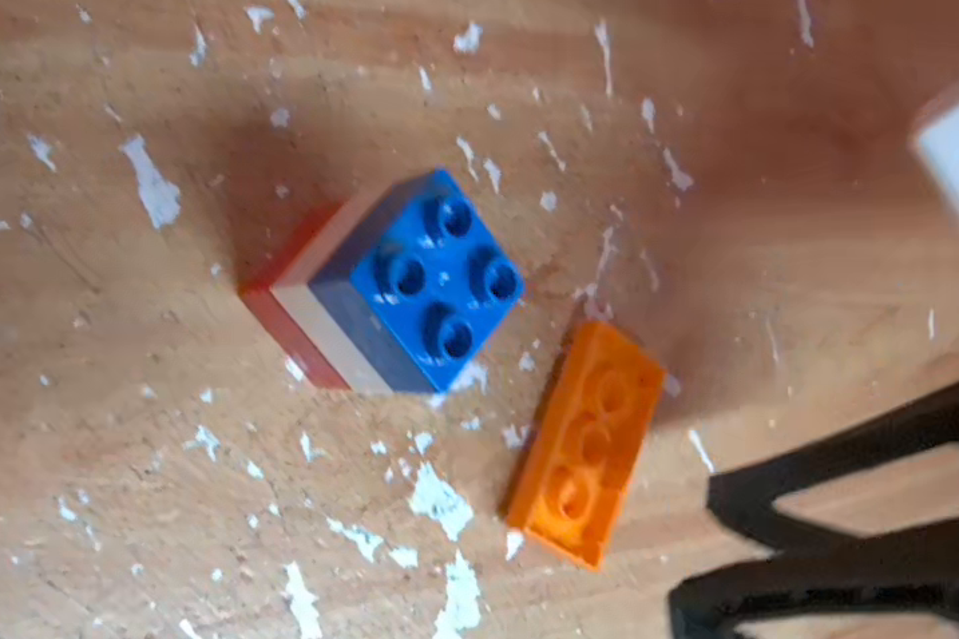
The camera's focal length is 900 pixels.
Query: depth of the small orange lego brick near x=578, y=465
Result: 26.8 cm
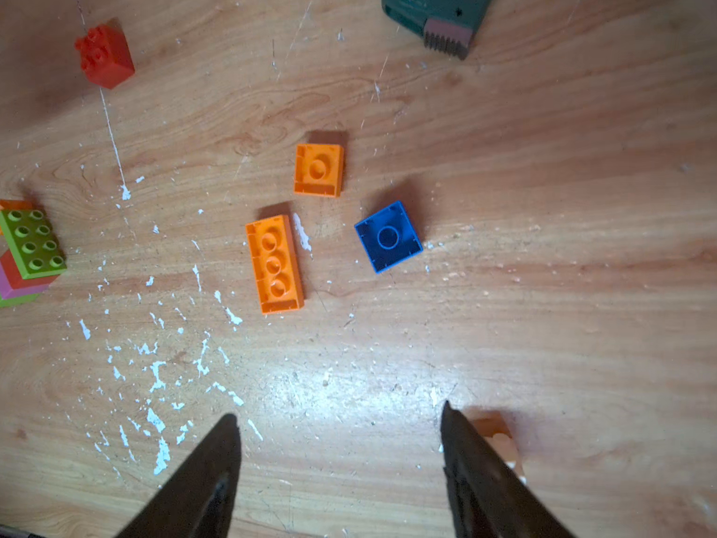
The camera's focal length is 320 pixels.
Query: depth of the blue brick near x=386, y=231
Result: 19.6 cm
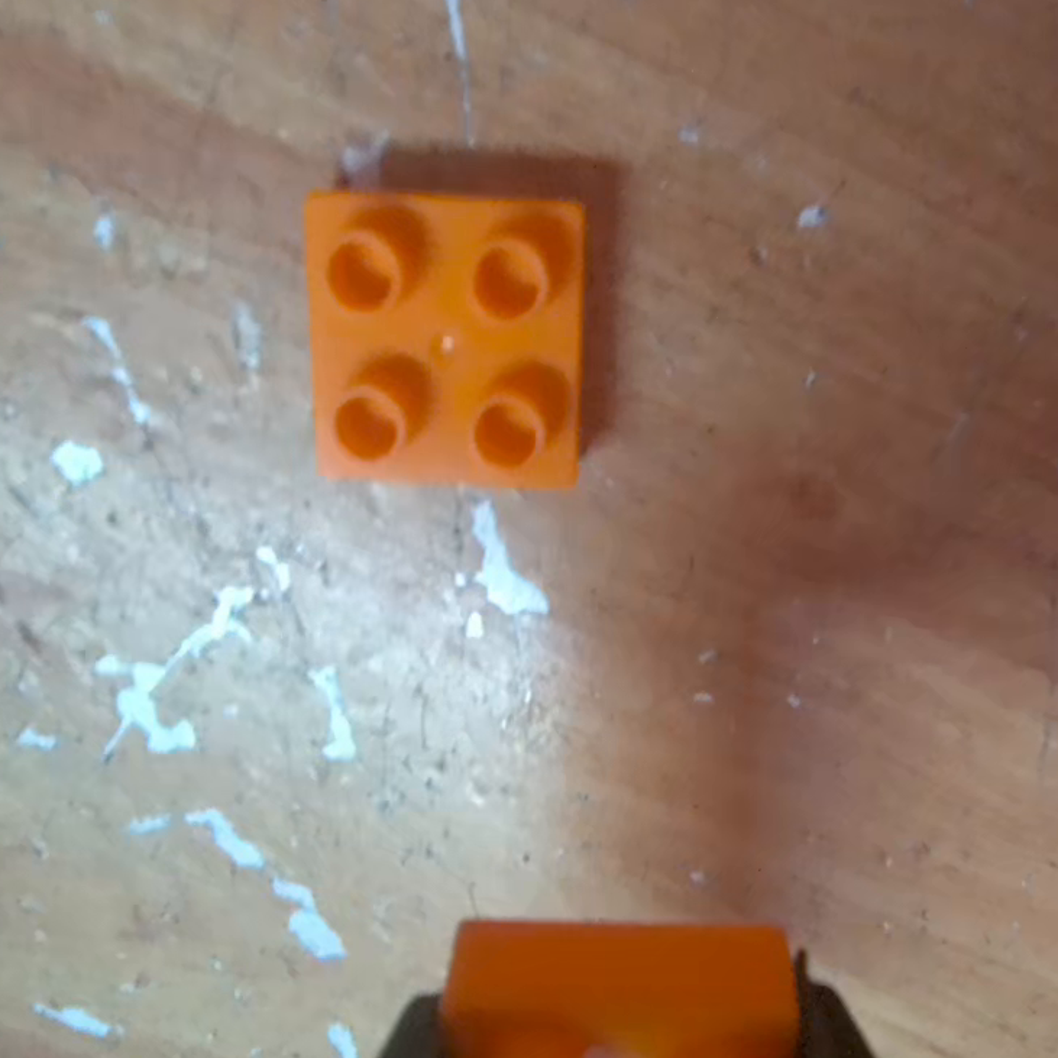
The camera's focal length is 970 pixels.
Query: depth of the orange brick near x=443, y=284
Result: 11.1 cm
